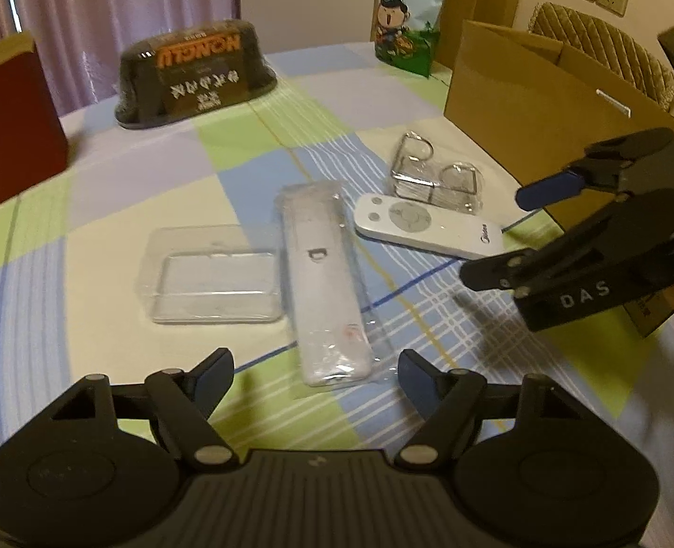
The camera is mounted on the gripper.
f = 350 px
The camera sees the spot at column 221, row 421 at a depth of seventeen centimetres.
The camera sees the spot at column 30, row 298 at a depth of nineteen centimetres.
Of the spot at column 253, row 298 and the spot at column 144, row 174, the one with the larger depth is the spot at column 144, row 174.
